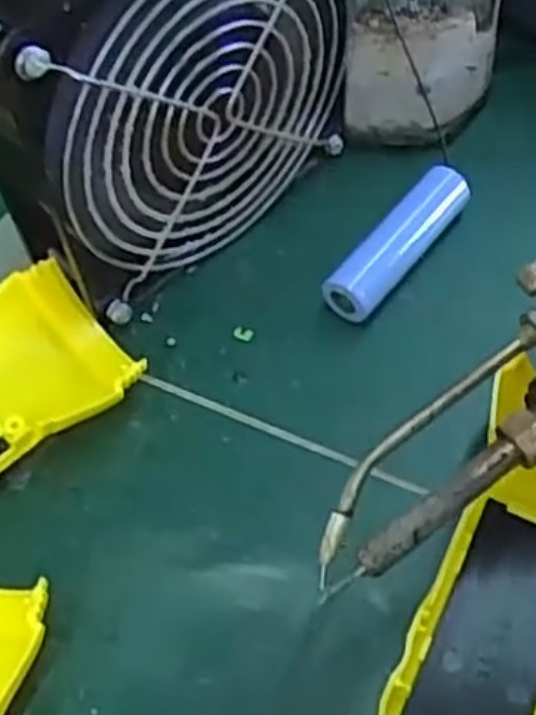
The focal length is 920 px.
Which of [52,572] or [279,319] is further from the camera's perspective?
[279,319]

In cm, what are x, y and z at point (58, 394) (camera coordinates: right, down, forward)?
(-6.6, 1.2, 29.3)

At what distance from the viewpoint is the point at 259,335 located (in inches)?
12.12

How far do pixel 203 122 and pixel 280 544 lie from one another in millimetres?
127

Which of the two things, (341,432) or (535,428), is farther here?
(341,432)

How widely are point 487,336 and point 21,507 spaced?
161 millimetres

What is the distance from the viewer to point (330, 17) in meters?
0.287

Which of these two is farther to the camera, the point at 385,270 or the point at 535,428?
the point at 385,270

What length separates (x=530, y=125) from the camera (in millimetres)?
355

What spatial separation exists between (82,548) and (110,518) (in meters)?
0.012

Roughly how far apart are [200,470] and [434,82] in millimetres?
161

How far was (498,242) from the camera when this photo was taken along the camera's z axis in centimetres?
32.9

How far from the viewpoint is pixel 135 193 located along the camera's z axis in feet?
0.899

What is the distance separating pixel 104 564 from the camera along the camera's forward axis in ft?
0.886

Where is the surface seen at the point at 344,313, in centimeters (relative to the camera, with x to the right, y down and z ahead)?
(2.5, -1.5, 30.5)

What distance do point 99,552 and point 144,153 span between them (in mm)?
117

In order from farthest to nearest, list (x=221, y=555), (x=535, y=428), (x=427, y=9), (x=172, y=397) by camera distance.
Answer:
(x=427, y=9)
(x=172, y=397)
(x=221, y=555)
(x=535, y=428)

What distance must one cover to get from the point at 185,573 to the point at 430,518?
8.8 centimetres

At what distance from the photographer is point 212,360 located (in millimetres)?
304

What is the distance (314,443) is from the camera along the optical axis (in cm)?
28.4

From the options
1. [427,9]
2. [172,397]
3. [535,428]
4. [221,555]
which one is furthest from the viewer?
[427,9]

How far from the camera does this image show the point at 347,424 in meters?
0.287

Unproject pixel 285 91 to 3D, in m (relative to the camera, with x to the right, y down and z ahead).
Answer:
(0.005, -0.086, 0.294)
